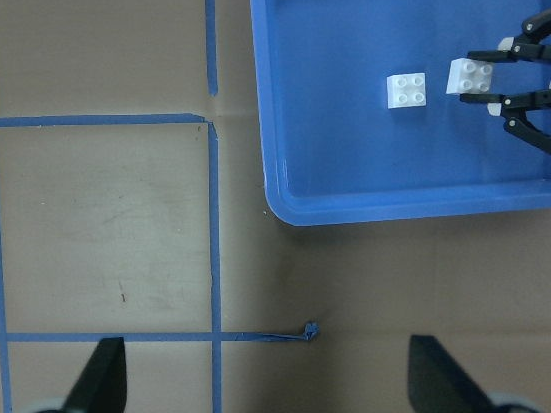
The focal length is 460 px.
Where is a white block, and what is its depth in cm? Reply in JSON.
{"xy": [405, 88], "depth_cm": 45.6}
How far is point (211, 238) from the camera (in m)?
0.499
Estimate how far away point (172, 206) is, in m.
0.497
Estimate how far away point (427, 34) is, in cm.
47.0
